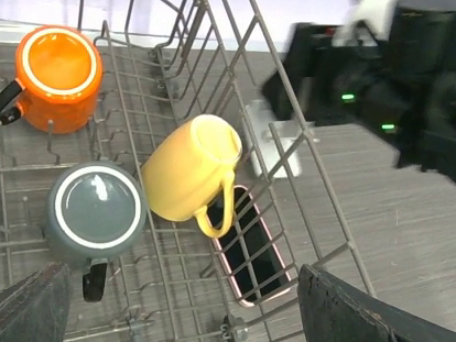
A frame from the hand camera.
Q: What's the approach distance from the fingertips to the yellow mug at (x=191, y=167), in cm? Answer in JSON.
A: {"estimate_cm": 21.6}
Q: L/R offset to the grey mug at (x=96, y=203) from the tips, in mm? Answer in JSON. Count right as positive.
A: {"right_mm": -77}
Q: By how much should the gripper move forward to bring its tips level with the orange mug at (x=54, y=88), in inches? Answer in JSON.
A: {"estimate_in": 11.1}
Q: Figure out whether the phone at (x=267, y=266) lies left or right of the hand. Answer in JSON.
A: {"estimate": "right"}
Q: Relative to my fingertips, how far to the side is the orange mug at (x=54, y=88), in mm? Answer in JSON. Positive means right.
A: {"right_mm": -129}
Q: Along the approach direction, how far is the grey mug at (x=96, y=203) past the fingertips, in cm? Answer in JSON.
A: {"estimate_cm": 16.1}
